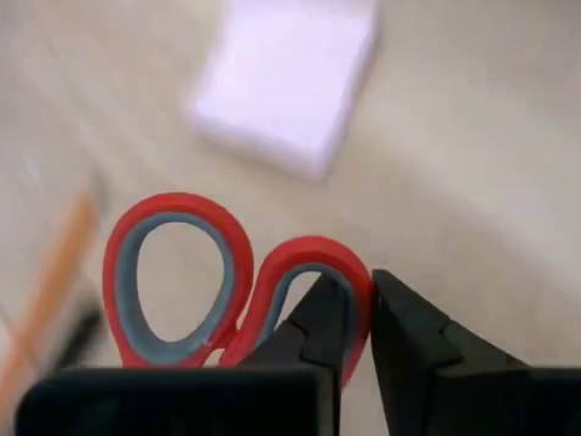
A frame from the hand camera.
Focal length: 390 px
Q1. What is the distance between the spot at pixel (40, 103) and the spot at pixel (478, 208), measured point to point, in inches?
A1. The distance is about 9.2 in.

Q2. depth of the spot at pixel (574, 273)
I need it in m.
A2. 0.133 m, roughly.

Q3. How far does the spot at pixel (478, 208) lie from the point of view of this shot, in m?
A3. Approximately 0.146 m.

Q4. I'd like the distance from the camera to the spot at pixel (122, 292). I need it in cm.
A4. It's roughly 10.4 cm from the lens.

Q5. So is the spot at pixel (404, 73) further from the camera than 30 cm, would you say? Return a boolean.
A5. false

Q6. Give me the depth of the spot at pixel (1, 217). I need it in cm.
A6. Depth: 22.0 cm.

